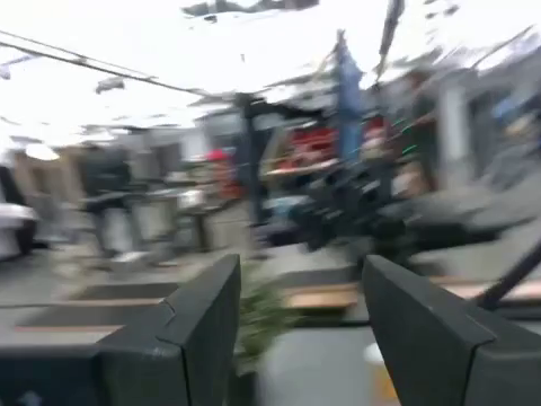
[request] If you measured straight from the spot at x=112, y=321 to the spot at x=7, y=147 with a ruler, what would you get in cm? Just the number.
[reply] 272
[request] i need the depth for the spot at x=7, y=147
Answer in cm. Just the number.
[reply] 400
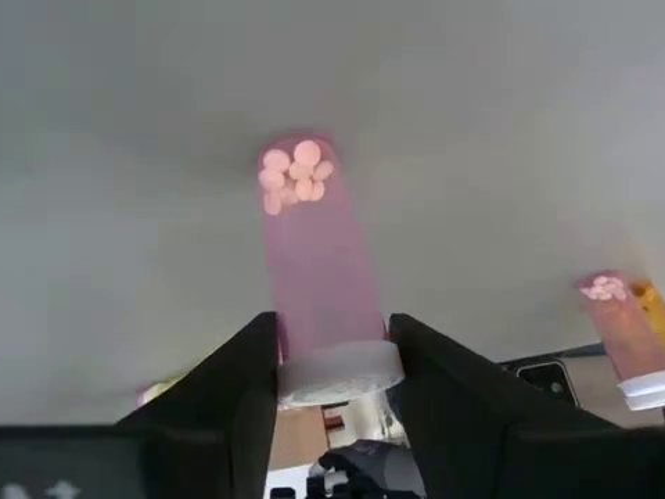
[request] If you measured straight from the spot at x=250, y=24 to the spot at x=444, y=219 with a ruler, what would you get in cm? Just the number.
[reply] 11
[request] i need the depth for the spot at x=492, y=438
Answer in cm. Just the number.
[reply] 6
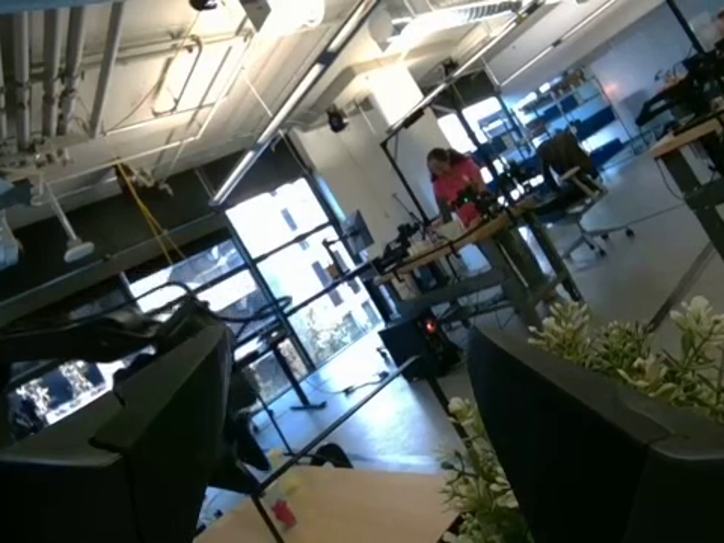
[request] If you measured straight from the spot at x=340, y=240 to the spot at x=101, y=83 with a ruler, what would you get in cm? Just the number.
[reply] 241
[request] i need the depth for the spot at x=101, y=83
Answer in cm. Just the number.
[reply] 259
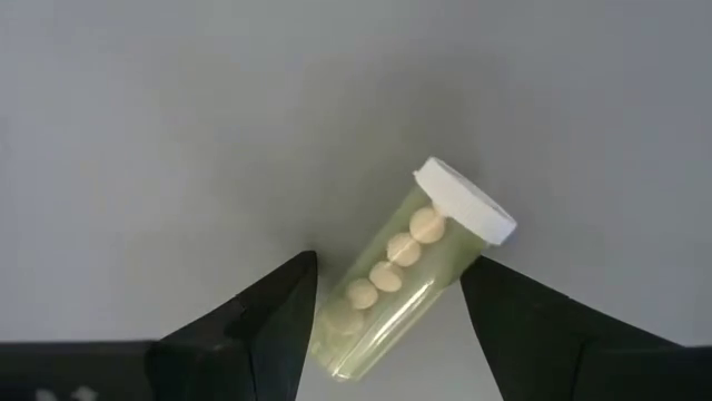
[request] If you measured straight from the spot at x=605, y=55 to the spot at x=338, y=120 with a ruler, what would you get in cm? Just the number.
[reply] 7
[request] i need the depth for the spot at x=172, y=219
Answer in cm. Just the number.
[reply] 11
